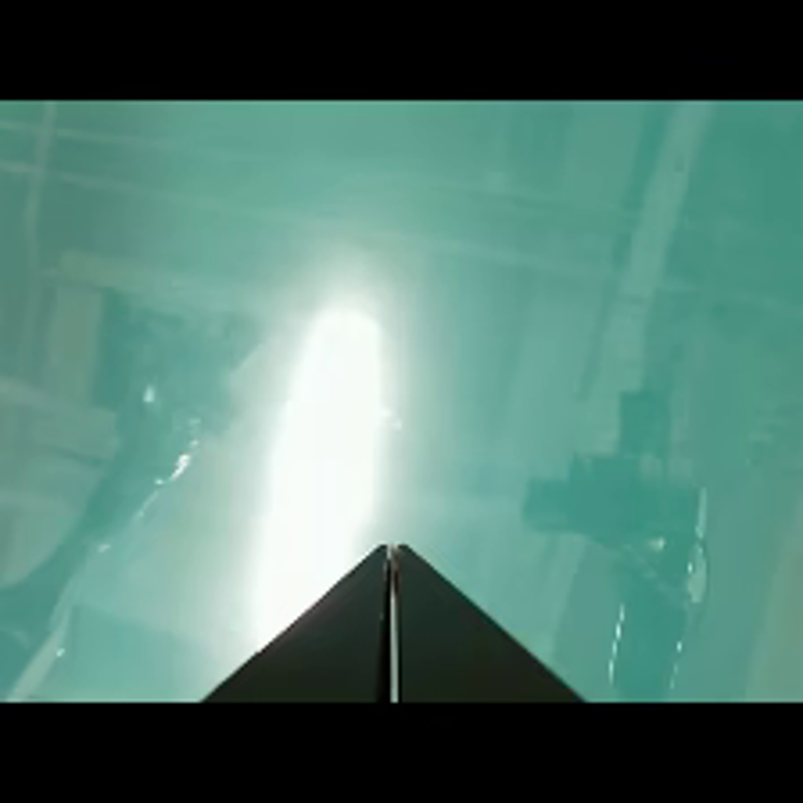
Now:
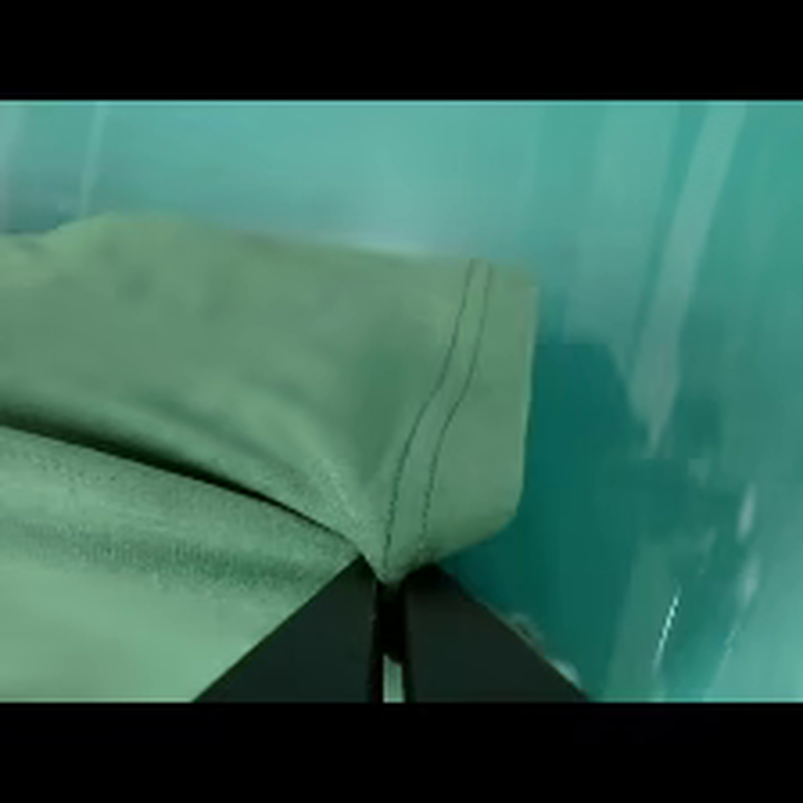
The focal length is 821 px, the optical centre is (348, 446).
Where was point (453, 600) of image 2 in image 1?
on the gripper
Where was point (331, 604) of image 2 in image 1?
on the gripper
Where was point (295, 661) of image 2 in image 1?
on the gripper
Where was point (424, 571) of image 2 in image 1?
on the gripper
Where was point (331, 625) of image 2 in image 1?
on the gripper
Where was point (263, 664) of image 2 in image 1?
on the gripper
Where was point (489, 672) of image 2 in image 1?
on the gripper
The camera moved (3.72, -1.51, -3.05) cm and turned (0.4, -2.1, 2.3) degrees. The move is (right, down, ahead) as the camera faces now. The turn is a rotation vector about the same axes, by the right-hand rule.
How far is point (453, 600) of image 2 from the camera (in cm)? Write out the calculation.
Same point in image 1: it moves with the camera, so can't triangulate
Estimated depth ~ 13.6 cm
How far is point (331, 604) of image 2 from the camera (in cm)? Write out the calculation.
Same point in image 1: it moves with the camera, so can't triangulate
Estimated depth ~ 13.6 cm
